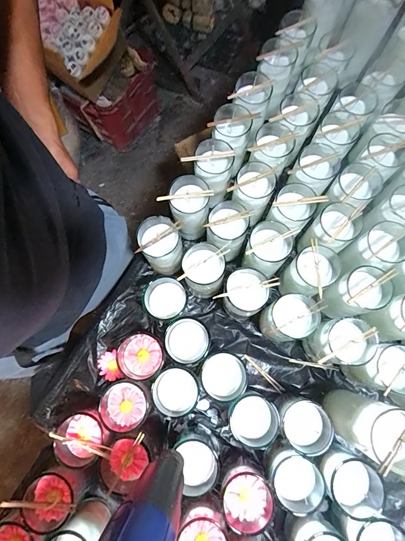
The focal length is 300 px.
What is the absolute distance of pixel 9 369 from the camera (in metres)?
0.557

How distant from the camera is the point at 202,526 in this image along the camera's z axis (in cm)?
40.3

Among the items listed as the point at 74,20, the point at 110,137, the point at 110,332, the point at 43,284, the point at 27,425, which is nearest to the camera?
the point at 43,284

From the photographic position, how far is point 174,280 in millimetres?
481

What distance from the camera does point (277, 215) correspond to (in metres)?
0.500

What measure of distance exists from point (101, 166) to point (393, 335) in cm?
137.1

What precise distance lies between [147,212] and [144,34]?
3.273 ft

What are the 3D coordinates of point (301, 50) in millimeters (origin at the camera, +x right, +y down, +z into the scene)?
(185, -411, 552)

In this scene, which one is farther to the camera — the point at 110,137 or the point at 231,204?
the point at 110,137

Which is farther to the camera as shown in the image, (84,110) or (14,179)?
(84,110)

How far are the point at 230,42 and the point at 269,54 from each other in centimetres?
129.4

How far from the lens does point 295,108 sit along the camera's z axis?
526 millimetres

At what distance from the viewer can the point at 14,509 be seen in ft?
1.309

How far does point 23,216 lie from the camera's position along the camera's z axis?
0.284 meters

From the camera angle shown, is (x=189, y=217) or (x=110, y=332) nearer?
(x=189, y=217)

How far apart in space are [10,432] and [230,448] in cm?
107.0

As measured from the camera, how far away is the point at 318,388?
1.673 ft

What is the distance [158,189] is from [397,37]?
975 mm

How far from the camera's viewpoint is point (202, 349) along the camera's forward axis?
1.590ft

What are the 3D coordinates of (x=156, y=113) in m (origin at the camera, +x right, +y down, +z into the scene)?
(-0.221, -0.760, 1.428)

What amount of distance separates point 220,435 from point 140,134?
142.7 cm

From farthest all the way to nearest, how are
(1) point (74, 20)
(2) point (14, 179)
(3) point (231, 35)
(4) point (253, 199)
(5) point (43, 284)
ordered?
1. (3) point (231, 35)
2. (1) point (74, 20)
3. (4) point (253, 199)
4. (5) point (43, 284)
5. (2) point (14, 179)

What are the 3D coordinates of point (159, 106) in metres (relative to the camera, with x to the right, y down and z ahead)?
(-0.209, -0.790, 1.422)
